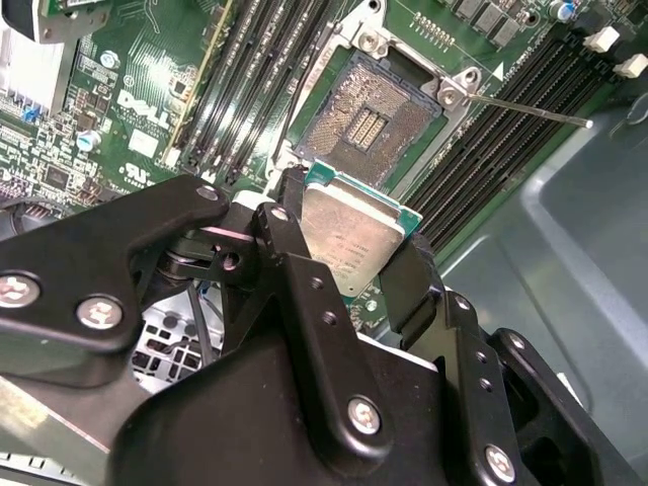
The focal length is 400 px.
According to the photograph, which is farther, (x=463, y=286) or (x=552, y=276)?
(x=463, y=286)

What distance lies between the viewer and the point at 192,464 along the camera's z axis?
5.1cm

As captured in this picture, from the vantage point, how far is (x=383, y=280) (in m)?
0.159

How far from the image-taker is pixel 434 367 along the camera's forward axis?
0.097 meters

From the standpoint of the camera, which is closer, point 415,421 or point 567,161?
point 415,421

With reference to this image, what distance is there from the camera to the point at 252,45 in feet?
0.591

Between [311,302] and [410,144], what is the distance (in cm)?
14.6

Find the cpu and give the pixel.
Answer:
(349, 228)

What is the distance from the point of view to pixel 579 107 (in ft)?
0.632

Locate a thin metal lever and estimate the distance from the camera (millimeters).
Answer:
(527, 110), 149 millimeters

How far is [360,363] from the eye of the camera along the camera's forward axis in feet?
0.238

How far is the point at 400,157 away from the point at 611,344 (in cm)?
12.2

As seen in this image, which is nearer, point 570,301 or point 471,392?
point 471,392

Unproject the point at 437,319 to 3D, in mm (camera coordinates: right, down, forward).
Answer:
(34, 24, 118)

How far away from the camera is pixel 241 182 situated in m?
0.222

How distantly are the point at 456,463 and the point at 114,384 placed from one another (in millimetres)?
59

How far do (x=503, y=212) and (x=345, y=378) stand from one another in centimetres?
18.9

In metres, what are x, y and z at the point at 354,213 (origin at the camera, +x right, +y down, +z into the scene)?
(0.012, -0.010, 0.150)

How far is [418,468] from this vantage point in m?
0.068
